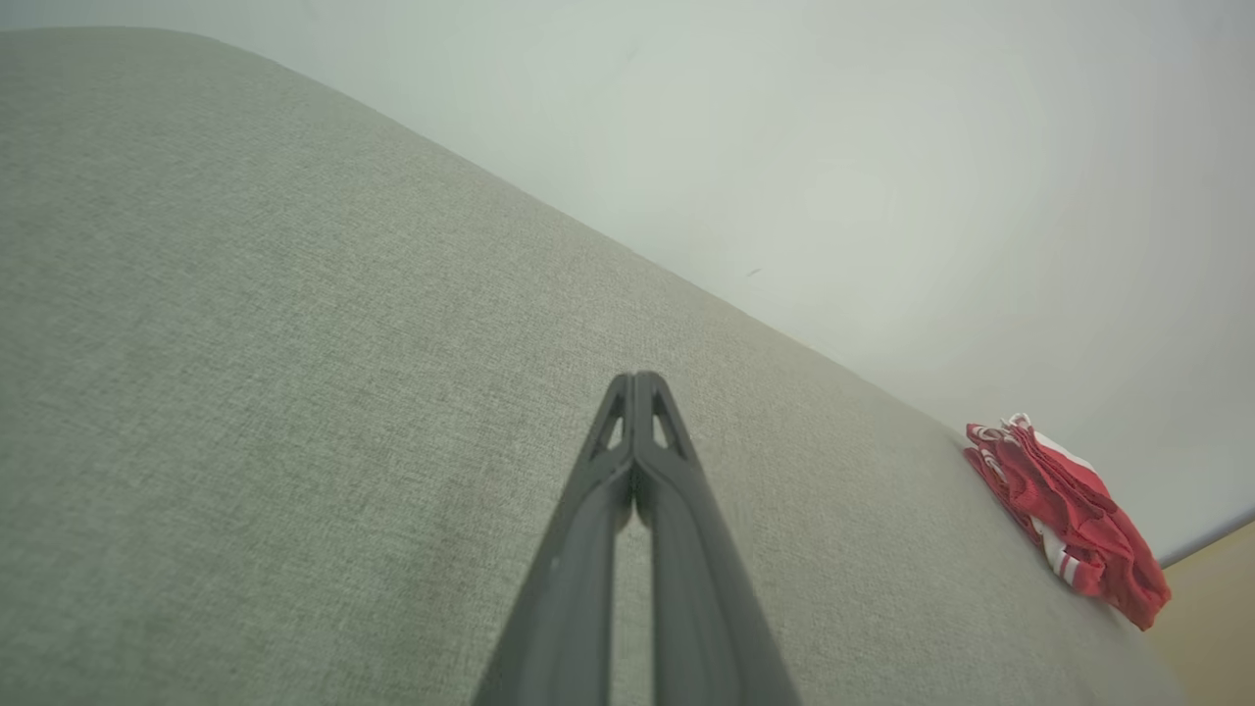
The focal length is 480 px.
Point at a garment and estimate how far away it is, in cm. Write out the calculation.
Location: (1043, 481)
Opposite edges: (1037, 542), (1107, 489)
Span in pixels = sqrt((1107 - 1037)**2 + (542 - 489)**2) = 88 px
Physical span ~ 7.5 cm
Distance from the camera = focal length * physical span / span in pixels = 480 * 7.5 / 88 = 40.9 cm
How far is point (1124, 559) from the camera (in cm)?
38.3
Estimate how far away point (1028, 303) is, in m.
0.669
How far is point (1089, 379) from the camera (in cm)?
73.8
